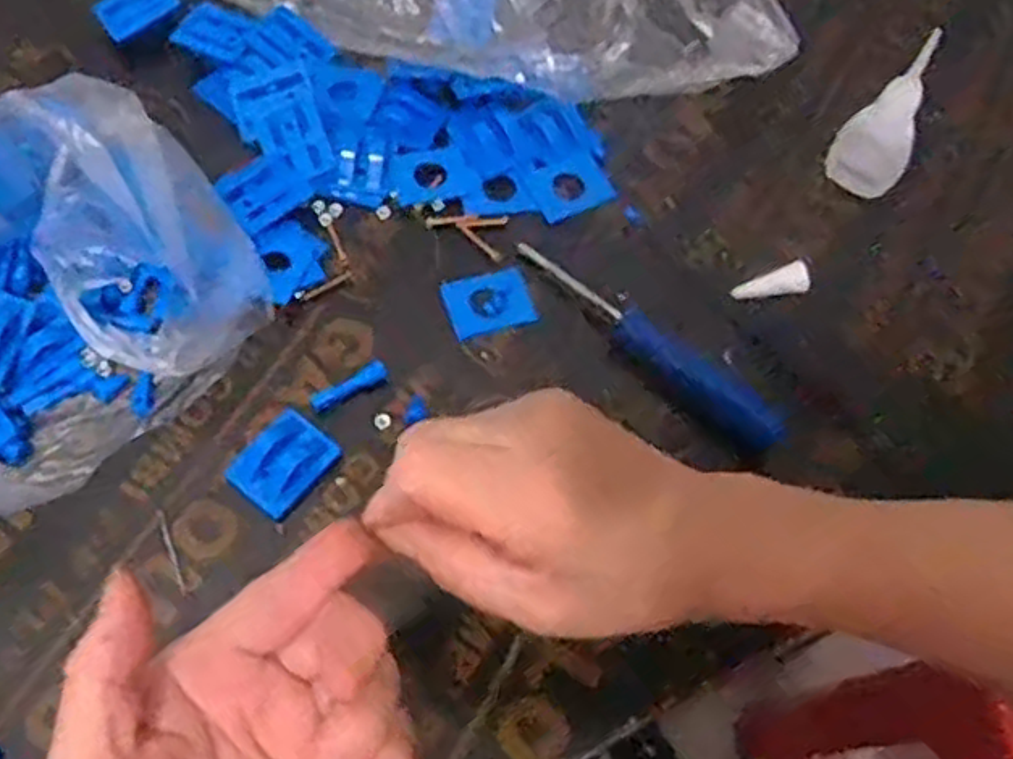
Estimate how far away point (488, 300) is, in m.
0.463
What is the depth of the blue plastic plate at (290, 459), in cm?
42.6
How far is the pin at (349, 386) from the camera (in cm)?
44.6
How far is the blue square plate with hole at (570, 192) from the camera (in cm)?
50.0
